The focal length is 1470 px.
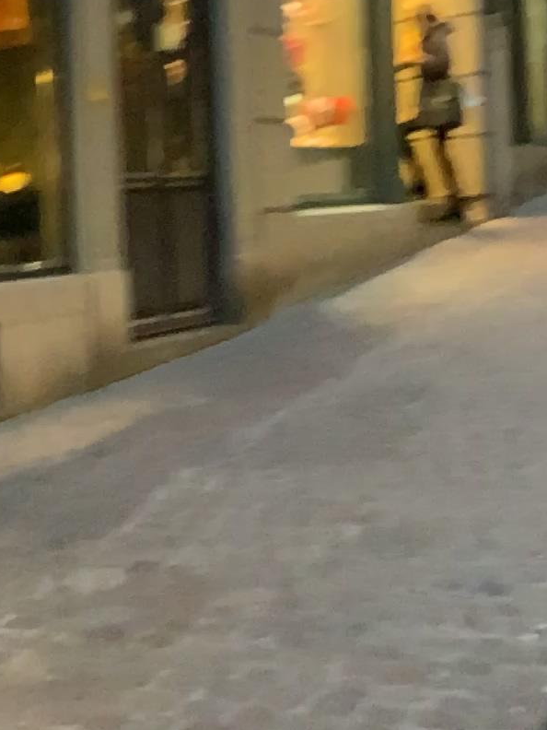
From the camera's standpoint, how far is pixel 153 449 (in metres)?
4.96

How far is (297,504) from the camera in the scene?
4.34 meters

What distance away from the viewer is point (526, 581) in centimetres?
367

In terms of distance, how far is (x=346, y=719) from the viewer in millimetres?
2986

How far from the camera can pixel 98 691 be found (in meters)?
3.14

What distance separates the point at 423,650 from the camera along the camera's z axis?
130 inches
